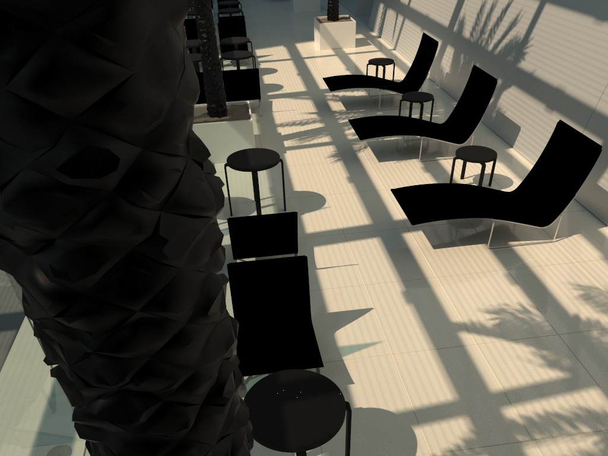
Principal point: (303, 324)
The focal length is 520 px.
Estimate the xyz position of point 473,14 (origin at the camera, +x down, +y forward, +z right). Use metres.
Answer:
(-6.01, 10.05, 3.29)

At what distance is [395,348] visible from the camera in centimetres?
490

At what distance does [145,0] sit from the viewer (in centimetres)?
40

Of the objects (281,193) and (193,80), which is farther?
(281,193)

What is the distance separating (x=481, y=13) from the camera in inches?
385

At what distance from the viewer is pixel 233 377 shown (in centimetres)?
71

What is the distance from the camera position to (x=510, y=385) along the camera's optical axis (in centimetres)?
449

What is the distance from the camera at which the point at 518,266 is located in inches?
232

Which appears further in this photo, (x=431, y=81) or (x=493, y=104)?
(x=431, y=81)

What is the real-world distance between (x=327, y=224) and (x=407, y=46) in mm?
8965

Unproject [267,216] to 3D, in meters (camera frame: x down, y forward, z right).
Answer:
(-1.09, 5.21, -0.37)

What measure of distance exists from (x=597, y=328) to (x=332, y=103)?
7591 mm

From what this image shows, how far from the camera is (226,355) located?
0.69 meters

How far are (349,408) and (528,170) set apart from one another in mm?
6122

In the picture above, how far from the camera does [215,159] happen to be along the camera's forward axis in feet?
27.6

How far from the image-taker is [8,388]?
2998mm

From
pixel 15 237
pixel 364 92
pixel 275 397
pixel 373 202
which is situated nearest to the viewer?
pixel 15 237

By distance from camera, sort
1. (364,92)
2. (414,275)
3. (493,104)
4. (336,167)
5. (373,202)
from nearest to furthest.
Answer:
(414,275)
(373,202)
(336,167)
(493,104)
(364,92)

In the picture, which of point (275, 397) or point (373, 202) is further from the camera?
point (373, 202)

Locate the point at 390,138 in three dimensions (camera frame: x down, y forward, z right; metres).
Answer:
(-3.26, 9.06, 1.52)

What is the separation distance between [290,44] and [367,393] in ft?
44.9

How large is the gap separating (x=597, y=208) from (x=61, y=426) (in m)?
6.65

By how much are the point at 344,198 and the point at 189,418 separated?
6.98 m
